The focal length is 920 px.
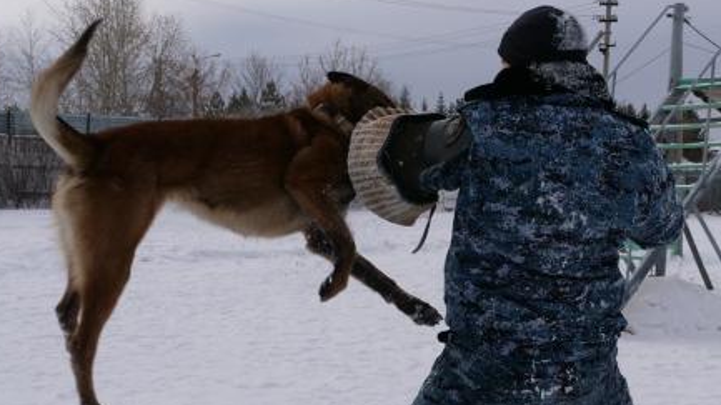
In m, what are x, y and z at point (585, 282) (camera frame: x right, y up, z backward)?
(0.61, -0.22, -2.47)

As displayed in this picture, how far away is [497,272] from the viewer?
8.09 ft

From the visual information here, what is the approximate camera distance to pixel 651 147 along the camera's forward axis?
2.49 metres

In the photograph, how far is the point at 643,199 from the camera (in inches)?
96.7

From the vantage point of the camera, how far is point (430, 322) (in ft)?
10.4

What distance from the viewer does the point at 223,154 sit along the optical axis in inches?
120

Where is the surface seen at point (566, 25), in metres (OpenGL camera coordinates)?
(0.55, 0.47, -2.46)

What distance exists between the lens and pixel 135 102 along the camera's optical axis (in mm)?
9736

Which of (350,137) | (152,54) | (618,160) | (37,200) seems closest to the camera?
(618,160)

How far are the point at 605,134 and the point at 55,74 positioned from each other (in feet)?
5.55

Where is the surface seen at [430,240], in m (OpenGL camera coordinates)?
(1.53, -0.84, -20.04)

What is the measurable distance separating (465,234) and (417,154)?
0.26 m

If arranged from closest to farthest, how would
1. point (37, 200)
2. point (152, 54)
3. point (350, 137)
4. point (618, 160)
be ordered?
point (618, 160)
point (350, 137)
point (152, 54)
point (37, 200)

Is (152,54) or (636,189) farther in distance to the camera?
(152,54)

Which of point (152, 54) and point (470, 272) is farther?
point (152, 54)

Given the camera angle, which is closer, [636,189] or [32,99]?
[636,189]

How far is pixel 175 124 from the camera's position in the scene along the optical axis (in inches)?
123

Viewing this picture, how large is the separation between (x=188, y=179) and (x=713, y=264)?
14.7m

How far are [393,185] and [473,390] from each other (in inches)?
24.1

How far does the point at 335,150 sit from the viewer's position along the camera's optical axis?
9.63 feet

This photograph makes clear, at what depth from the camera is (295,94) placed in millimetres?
5171

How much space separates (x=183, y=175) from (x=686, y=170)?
896 centimetres

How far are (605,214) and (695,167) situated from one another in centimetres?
823
